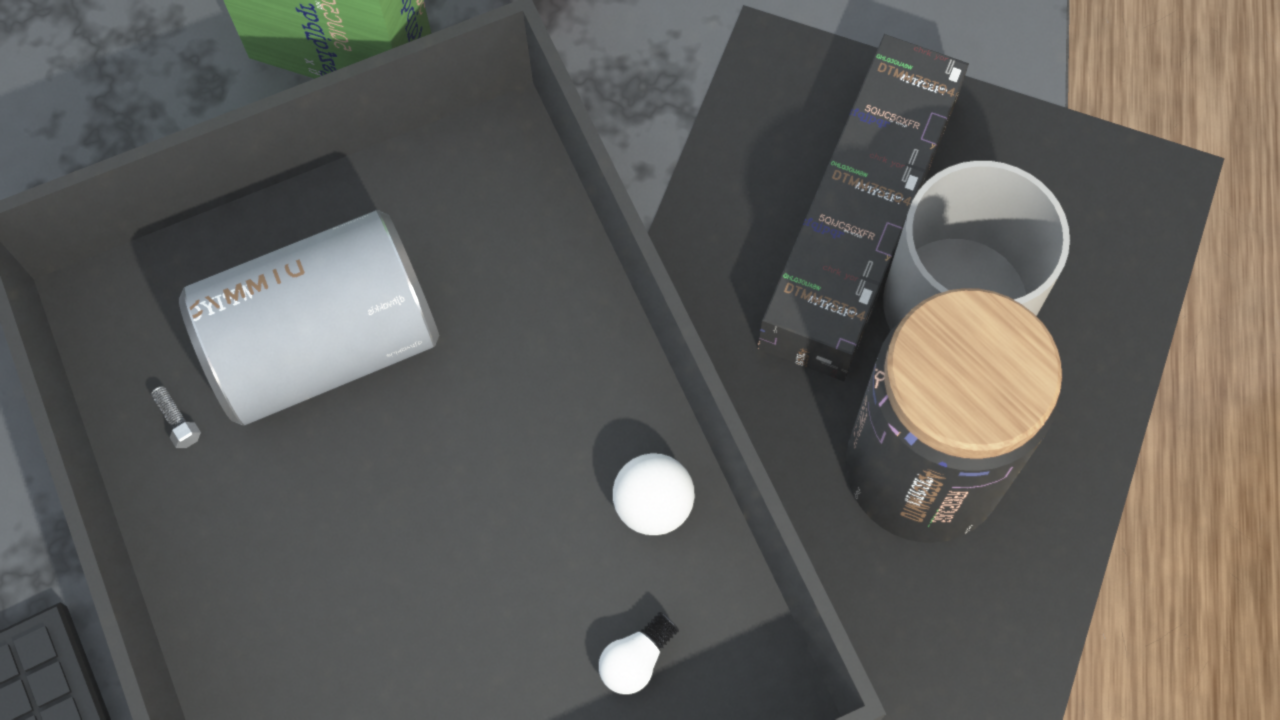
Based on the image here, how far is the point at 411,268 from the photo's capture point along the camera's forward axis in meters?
0.799

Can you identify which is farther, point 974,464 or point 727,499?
point 727,499

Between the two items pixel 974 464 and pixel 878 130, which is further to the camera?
pixel 878 130

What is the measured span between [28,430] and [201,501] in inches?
4.00

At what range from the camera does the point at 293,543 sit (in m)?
0.822

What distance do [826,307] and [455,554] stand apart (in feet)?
0.726

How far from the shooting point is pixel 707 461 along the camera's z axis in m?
0.834

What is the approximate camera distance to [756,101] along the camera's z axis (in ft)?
2.988

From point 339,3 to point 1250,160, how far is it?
3.579 feet

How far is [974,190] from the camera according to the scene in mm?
822

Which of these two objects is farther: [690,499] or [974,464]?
[690,499]

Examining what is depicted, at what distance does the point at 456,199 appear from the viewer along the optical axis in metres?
0.888

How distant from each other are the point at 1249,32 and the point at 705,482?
3.602 ft

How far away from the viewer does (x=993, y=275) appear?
0.868 m

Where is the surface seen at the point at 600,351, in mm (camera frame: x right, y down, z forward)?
(-20, -4, 856)

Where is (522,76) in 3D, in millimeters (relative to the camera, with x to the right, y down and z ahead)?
(-64, -155, 903)

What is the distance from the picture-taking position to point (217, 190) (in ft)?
2.867
